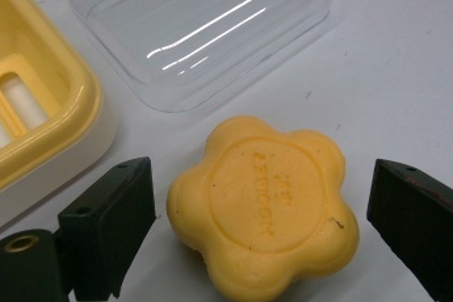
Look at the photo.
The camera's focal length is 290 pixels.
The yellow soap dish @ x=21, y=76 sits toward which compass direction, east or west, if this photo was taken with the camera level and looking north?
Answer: west
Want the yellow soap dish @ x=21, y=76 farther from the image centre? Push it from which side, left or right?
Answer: right
